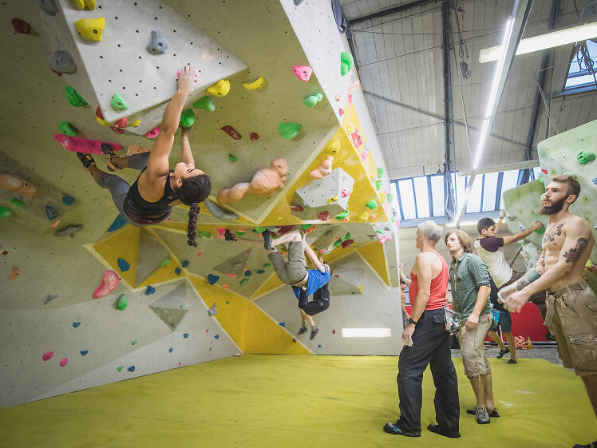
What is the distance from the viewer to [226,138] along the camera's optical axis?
2744 millimetres

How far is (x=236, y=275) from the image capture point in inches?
232

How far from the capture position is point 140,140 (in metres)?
2.54

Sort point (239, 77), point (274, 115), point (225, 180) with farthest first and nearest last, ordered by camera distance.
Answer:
point (225, 180), point (274, 115), point (239, 77)

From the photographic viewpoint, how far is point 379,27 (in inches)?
223

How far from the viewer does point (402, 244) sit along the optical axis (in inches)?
442

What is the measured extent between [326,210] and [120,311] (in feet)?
9.57

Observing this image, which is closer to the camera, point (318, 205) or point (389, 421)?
point (389, 421)

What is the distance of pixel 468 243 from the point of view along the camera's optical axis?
2.59m

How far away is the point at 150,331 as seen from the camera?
176 inches

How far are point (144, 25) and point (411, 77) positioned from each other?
5.99 meters

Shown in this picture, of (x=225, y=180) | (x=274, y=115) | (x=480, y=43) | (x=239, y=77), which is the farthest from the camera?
(x=480, y=43)

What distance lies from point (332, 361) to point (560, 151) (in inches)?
175

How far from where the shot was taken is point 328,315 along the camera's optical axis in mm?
6628

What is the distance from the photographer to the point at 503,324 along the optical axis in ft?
14.4

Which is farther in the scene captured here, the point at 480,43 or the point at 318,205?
the point at 480,43

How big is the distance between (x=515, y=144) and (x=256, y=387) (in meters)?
8.36

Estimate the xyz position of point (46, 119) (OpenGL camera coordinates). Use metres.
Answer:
(-1.79, 0.74, -2.25)

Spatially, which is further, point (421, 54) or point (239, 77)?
point (421, 54)

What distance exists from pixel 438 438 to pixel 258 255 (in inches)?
169

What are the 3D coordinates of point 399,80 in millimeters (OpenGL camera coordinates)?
(2049, 2914, -6427)

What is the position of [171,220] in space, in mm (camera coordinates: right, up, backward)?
(-1594, 39, -3990)

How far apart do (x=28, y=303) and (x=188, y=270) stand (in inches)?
92.1
